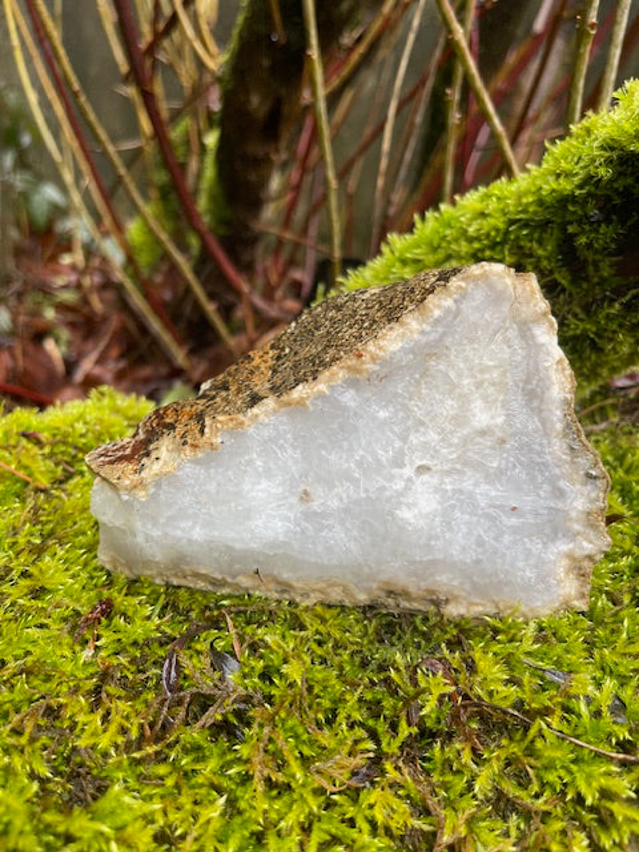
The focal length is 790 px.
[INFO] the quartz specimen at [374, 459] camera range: 16.6 cm
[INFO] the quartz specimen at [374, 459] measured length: 10.3 cm
